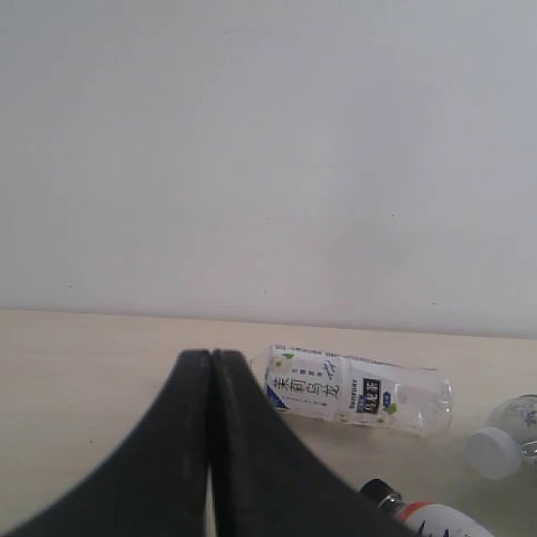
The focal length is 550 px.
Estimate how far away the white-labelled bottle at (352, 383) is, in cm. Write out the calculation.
Real size: about 6.1 cm
Opposite edges: (346, 422), (357, 357)
Size in pixels = sqrt((357 - 346)^2 + (422 - 357)^2) = 66 px
Depth = focal length * real size / size in pixels = 550 * 6.1 / 66 = 50.8 cm
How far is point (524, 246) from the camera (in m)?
0.75
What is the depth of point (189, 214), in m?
0.69
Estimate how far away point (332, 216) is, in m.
0.71
